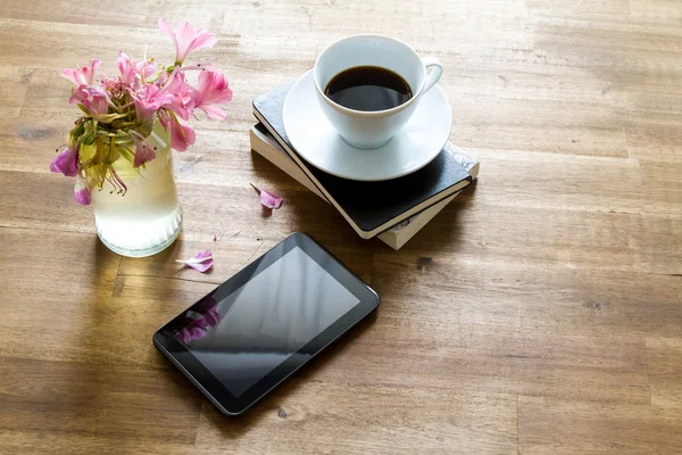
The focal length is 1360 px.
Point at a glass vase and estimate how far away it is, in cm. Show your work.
Location: (141, 204)
Edges: (123, 255), (166, 131)
Span in the image = sqrt((166 - 123)^2 + (255 - 131)^2) = 131 px
Real span: about 12.2 cm
Depth = focal length * real span / span in the image = 1360 * 12.2 / 131 = 126.7 cm
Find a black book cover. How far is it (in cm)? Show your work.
Location: (372, 193)
Edges: (256, 116), (435, 203)
Span in the image = sqrt((435 - 256)^2 + (203 - 116)^2) = 199 px
Real span: about 18.9 cm
Depth = focal length * real span / span in the image = 1360 * 18.9 / 199 = 129.2 cm
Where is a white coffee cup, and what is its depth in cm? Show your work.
Location: (383, 58)
Edges: (331, 124), (414, 50)
Span in the image = sqrt((414 - 331)^2 + (124 - 50)^2) = 111 px
Real span: about 10.4 cm
Depth = focal length * real span / span in the image = 1360 * 10.4 / 111 = 127.4 cm
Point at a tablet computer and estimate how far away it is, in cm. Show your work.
Location: (265, 322)
Edges: (183, 372), (351, 272)
Span in the image = sqrt((351 - 183)^2 + (372 - 272)^2) = 196 px
Real span: about 18.0 cm
Depth = focal length * real span / span in the image = 1360 * 18.0 / 196 = 124.9 cm
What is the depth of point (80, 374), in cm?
122.4
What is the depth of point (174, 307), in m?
1.265
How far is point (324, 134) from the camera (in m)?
1.307
